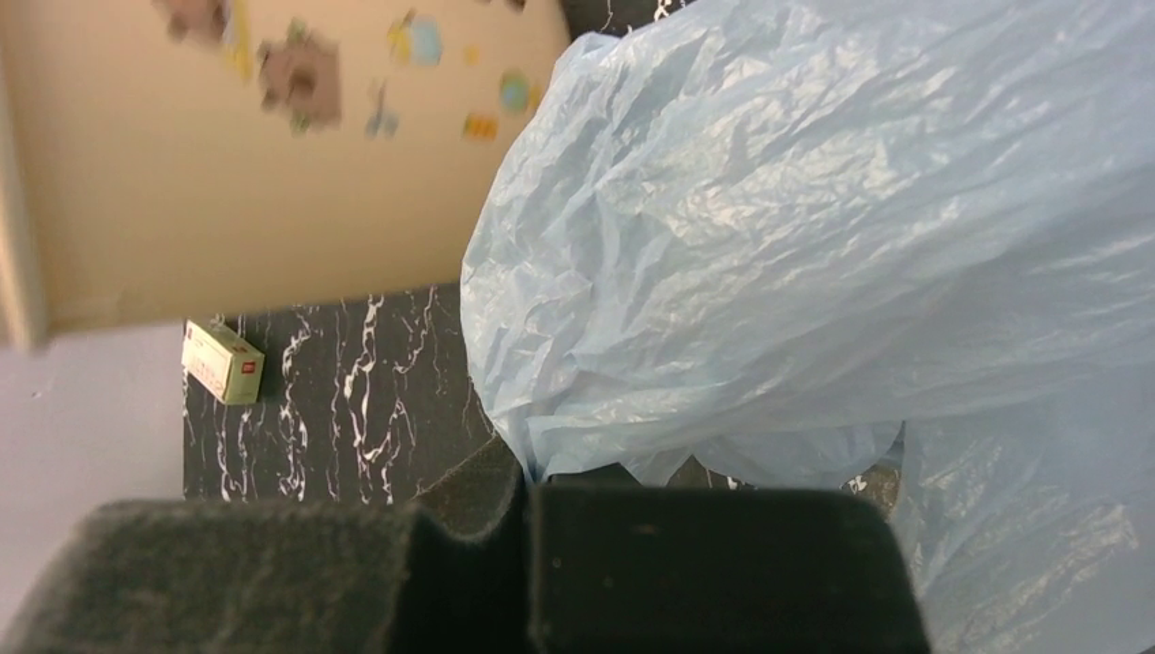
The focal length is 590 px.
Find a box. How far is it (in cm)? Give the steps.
Pixel: (222, 360)
Edges: (203, 384), (240, 337)
Span in pixels = √((240 - 203)² + (384 - 337)²) = 60 px
True span ≈ 6.2 cm
Distance from the camera = focal length · true span / span in pixels = 590 · 6.2 / 60 = 61.0 cm
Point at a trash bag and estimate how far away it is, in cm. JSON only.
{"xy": [812, 245], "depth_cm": 10.0}
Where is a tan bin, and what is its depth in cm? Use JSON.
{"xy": [190, 119], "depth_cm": 20.1}
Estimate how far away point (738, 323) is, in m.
0.102
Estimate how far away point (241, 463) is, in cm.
63.4
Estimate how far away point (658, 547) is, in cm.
3.2
